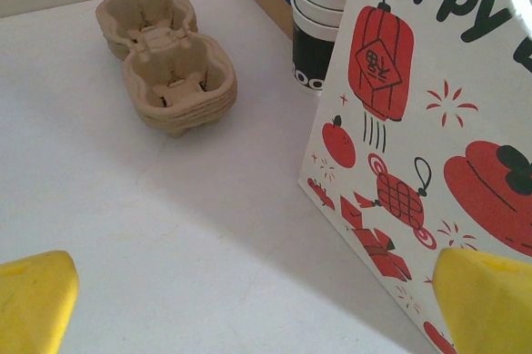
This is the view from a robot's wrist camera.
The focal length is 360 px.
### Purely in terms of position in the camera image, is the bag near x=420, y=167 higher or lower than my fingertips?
The bag near x=420, y=167 is higher in the camera image.

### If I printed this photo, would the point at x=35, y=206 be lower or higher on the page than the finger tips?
The point at x=35, y=206 is higher in the photo.

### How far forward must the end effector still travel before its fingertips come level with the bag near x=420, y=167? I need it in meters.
Estimated 0.093 m.

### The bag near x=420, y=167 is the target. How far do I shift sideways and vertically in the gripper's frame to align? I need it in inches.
The gripper should go 3.5 in right and 1.0 in down.

